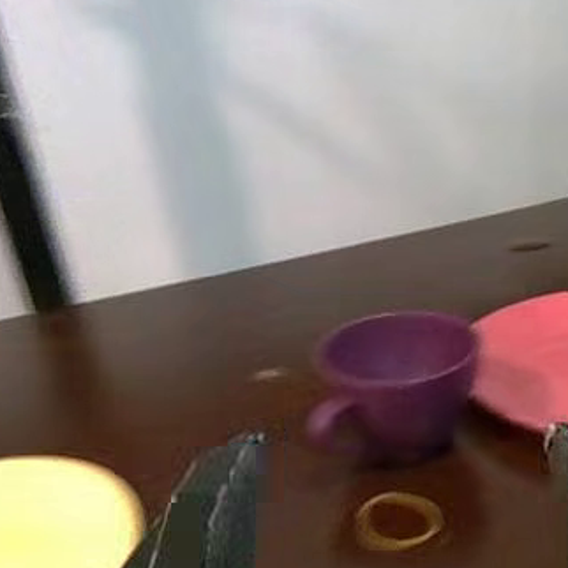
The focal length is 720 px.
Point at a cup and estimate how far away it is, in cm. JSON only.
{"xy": [424, 357], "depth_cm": 40.8}
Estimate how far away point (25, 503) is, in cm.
37.0
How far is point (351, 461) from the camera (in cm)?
38.6
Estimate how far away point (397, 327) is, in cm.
41.2
